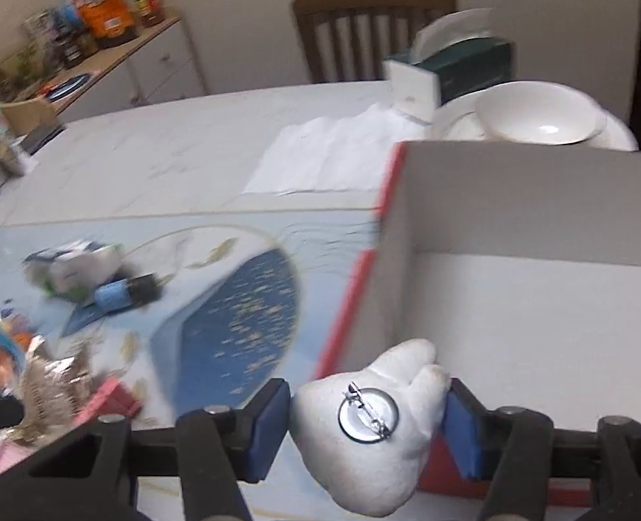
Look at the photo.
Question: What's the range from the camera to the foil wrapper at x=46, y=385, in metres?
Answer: 0.344

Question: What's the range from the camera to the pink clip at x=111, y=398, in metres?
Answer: 0.329

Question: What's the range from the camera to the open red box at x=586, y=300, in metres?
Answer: 0.332

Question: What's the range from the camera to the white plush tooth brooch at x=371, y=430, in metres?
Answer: 0.130

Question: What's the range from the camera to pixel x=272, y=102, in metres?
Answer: 0.695

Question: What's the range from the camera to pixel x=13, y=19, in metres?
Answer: 1.021

